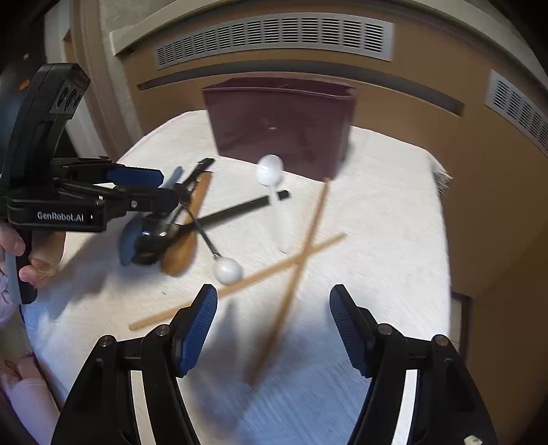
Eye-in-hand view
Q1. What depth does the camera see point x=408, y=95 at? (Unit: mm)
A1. 253 mm

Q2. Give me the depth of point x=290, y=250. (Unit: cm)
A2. 17.8 cm

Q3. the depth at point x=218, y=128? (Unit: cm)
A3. 24.7 cm

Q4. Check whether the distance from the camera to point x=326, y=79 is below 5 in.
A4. No

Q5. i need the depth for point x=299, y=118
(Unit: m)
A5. 0.188 m

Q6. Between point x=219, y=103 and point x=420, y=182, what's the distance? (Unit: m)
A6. 0.281 m

